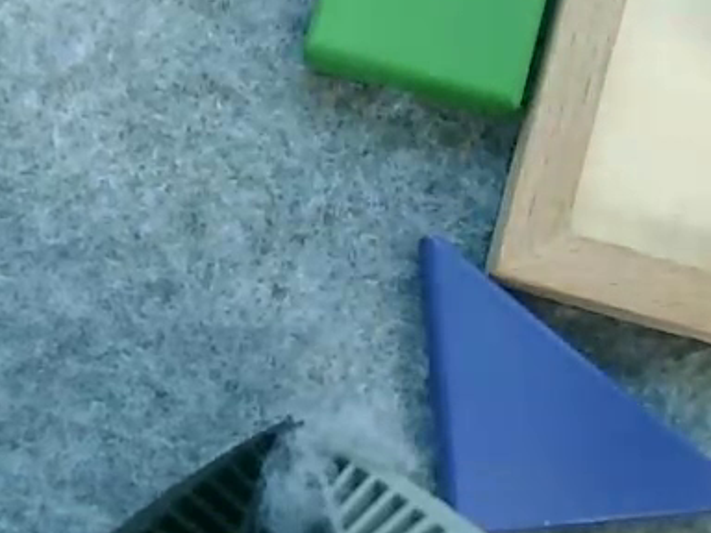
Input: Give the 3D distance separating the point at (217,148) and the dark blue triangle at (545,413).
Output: Roughly 2.6 inches in a straight line.
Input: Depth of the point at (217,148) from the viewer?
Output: 5.4 inches, roughly.
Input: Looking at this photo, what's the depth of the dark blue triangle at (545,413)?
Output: The dark blue triangle at (545,413) sits about 4.9 inches away.
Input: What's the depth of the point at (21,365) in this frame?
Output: Looks like 5.2 inches.
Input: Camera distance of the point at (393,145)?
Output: Approximately 5.5 inches.
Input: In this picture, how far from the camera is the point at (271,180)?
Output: It's 5.4 inches away.
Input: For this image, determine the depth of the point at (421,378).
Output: Roughly 5.3 inches from the viewpoint.
